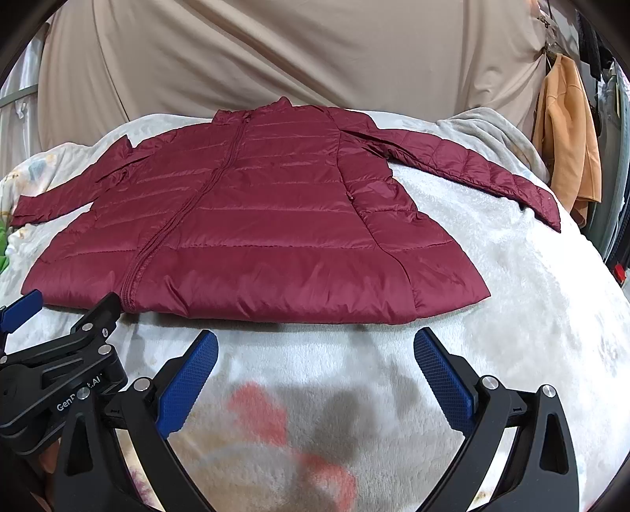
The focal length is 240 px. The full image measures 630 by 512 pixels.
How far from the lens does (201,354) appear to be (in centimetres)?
9.3

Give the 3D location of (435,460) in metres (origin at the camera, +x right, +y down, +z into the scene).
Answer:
(0.067, 0.109, 0.092)

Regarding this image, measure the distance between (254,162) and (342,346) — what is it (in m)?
0.313

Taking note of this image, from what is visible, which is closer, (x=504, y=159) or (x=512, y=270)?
(x=512, y=270)

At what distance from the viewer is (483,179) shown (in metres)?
0.337

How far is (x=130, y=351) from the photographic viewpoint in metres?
0.134

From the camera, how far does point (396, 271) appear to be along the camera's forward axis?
163 millimetres

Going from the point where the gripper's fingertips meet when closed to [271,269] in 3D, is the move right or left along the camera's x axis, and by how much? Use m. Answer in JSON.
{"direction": "left", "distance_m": 0.029}

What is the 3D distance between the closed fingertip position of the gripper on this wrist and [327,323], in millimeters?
20

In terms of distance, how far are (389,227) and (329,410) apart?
0.538 ft

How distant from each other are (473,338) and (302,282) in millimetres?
135

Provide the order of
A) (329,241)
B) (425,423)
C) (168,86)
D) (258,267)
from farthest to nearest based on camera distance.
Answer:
(168,86) > (329,241) > (258,267) > (425,423)

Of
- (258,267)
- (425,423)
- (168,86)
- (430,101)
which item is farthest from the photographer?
(430,101)

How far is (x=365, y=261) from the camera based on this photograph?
0.169 meters

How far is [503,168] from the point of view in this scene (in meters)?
0.363

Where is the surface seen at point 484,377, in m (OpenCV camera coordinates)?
(0.060, 0.039, 0.064)

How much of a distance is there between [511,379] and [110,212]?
18.44 inches

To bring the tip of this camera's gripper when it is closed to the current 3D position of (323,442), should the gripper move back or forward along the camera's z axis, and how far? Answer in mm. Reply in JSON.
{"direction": "back", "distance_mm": 23}

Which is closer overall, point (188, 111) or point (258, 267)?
point (258, 267)

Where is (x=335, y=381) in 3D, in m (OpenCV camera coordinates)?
(0.012, 0.068, 0.132)

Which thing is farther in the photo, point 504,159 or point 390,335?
point 504,159

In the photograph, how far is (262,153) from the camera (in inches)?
14.59

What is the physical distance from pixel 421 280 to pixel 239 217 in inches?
6.58

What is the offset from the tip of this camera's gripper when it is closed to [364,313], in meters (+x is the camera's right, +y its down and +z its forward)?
(0.029, -0.007, 0.016)

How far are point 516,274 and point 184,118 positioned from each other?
71.0 cm

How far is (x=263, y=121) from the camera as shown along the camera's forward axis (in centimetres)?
43.8

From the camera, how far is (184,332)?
153 mm
